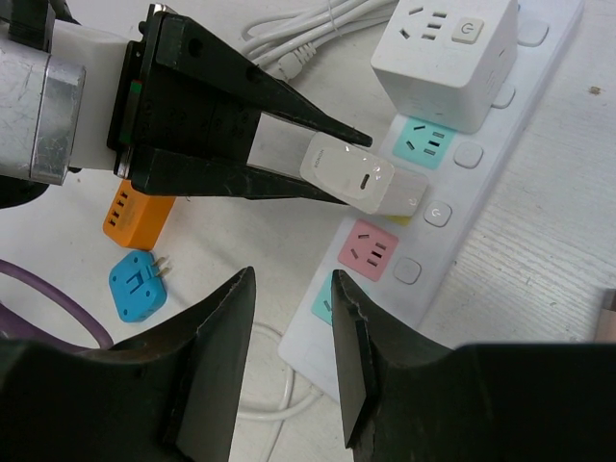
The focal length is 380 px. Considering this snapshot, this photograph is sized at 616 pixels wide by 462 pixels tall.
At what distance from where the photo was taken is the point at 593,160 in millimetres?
234

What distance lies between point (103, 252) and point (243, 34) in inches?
11.22

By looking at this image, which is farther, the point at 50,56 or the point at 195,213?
the point at 195,213

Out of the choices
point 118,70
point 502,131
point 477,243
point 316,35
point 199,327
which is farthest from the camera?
point 316,35

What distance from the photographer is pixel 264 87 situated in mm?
191

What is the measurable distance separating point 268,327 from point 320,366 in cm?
7.2

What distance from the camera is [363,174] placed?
19.5cm

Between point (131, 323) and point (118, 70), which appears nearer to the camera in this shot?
point (118, 70)

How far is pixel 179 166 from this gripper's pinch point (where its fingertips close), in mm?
80

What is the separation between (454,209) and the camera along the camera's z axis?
24.0cm

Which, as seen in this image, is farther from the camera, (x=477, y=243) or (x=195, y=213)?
(x=195, y=213)

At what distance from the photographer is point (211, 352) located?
3.38 inches

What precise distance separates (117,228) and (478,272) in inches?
13.20

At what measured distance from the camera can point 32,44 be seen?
0.390ft

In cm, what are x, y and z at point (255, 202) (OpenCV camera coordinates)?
(-4.8, -3.1, 34.6)

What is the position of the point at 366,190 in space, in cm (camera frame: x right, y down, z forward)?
(3.0, -2.4, 19.5)

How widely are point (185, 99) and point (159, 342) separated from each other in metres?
0.143

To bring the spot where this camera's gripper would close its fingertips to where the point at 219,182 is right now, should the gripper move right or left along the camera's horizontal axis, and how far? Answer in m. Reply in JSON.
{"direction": "left", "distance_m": 0.040}

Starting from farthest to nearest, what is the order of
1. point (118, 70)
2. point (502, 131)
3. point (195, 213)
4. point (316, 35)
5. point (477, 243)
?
point (195, 213), point (316, 35), point (477, 243), point (502, 131), point (118, 70)

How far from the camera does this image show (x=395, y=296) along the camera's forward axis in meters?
0.249

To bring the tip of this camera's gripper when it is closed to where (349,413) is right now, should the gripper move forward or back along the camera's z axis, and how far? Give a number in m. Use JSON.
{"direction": "back", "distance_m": 0.061}

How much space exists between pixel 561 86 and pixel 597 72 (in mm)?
20

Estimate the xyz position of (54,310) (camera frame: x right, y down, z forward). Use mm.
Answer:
(-313, 91, 460)

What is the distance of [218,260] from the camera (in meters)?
0.356

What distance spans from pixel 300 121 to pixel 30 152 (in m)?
0.125

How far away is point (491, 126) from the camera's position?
0.775ft

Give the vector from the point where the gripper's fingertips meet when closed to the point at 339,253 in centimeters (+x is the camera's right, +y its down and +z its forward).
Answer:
(2.8, -0.4, 12.1)
